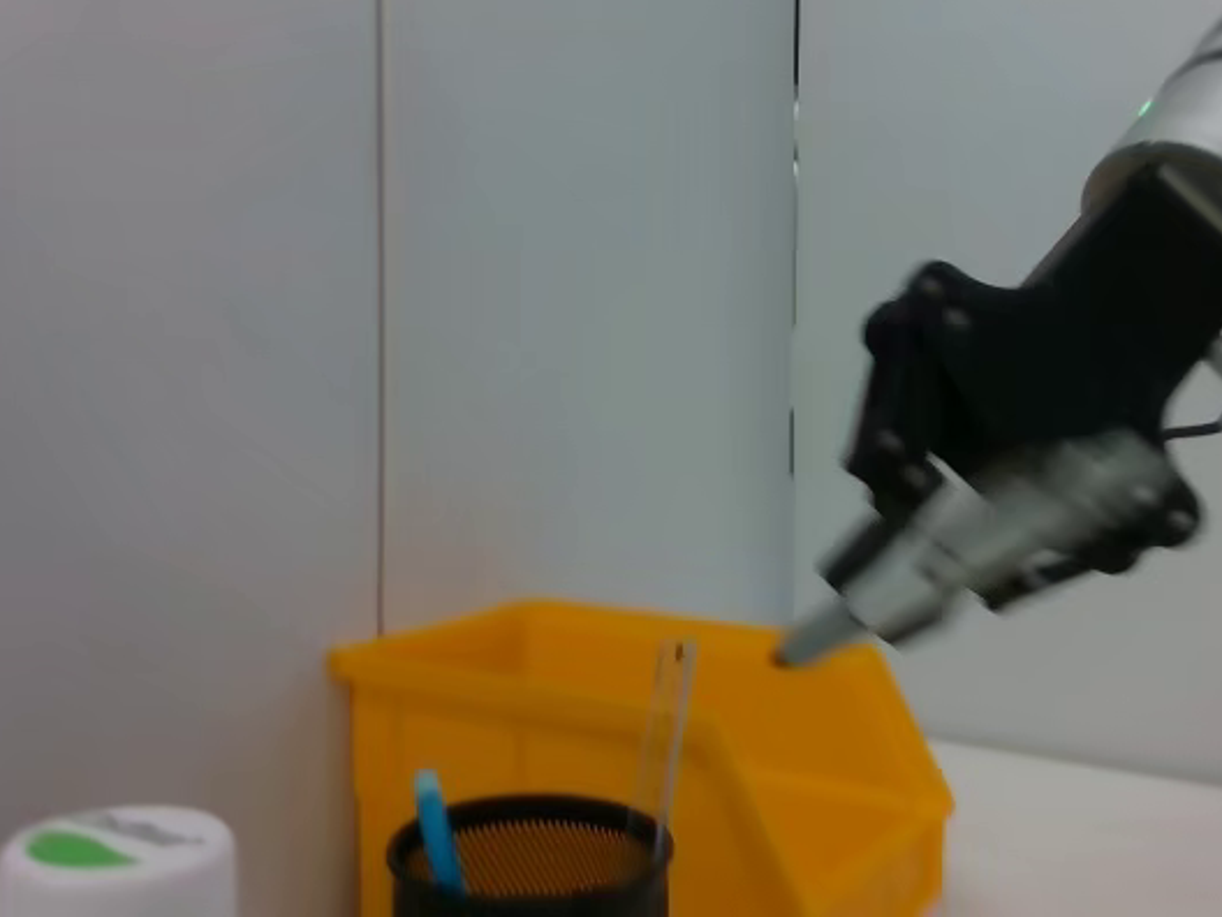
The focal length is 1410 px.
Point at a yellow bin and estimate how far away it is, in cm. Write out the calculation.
Position in the image: (813, 795)
Edge pixels: (355, 759), (931, 759)
Size in pixels = 931 - 355 = 576 px
True size ≈ 23.3 cm
Depth = focal length · true size / size in pixels = 1410 · 23.3 / 576 = 57.0 cm
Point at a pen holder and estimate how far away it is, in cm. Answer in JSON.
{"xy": [540, 853], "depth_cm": 43.9}
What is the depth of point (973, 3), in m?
0.876
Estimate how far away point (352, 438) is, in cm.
58.5
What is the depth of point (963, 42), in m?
0.880
